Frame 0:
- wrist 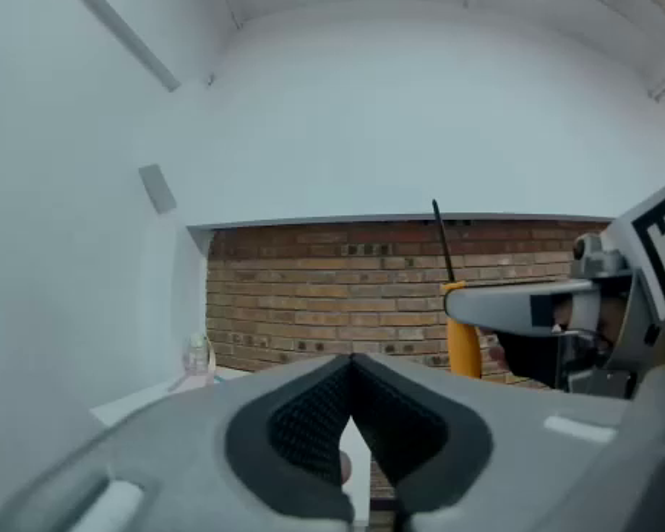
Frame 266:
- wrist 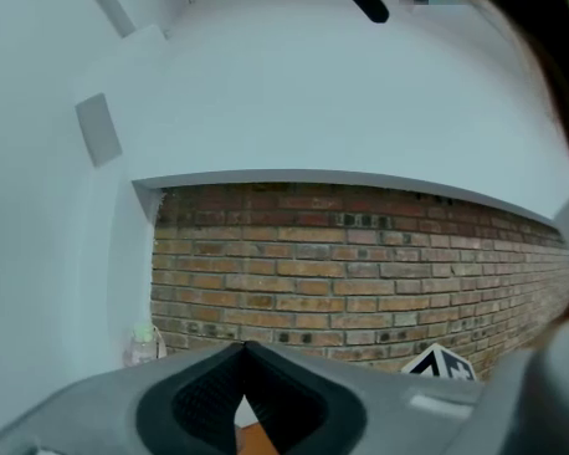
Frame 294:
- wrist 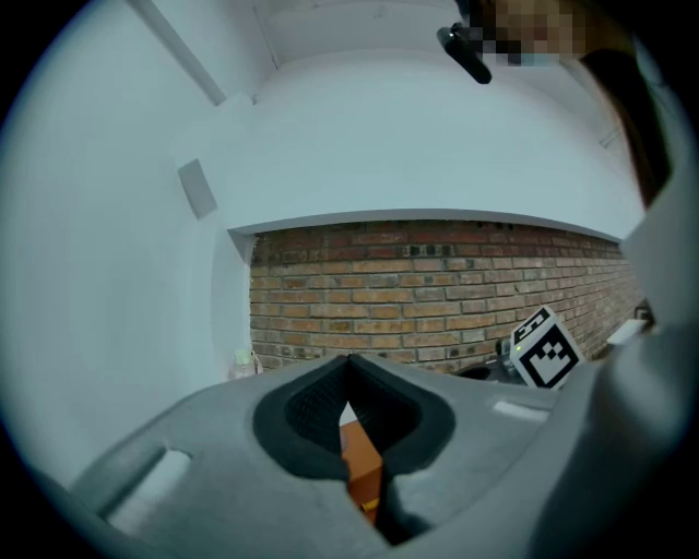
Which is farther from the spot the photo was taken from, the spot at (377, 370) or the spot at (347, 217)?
The spot at (347, 217) lies farther out.

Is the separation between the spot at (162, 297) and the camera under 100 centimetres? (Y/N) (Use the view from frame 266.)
Y

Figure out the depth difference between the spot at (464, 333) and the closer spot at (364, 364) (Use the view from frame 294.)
By about 48 centimetres.

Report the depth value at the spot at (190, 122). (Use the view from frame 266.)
I'd say 57 centimetres.

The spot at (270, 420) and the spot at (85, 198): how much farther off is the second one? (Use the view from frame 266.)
Looks like 35 centimetres.

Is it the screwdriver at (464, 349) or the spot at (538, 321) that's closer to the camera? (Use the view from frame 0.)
The spot at (538, 321) is in front.

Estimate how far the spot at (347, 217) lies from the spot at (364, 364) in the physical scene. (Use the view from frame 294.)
It comes to 55 centimetres.

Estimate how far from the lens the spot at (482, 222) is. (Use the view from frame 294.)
61 centimetres.

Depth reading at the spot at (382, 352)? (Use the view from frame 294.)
60 centimetres.

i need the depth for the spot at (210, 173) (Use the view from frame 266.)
I'd estimate 55 centimetres.

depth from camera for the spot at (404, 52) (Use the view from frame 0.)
It's roughly 81 centimetres from the lens.

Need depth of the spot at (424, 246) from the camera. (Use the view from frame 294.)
Roughly 63 centimetres.

